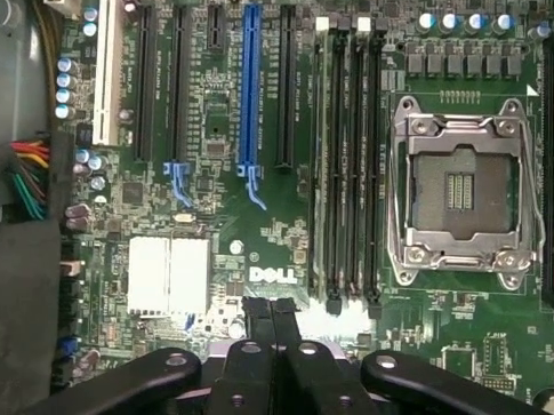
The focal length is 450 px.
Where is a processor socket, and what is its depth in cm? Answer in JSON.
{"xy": [463, 209], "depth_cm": 24.1}
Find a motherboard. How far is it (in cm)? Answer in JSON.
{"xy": [334, 120], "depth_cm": 25.1}
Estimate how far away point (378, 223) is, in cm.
24.6
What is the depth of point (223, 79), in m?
0.260
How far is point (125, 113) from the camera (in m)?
0.251
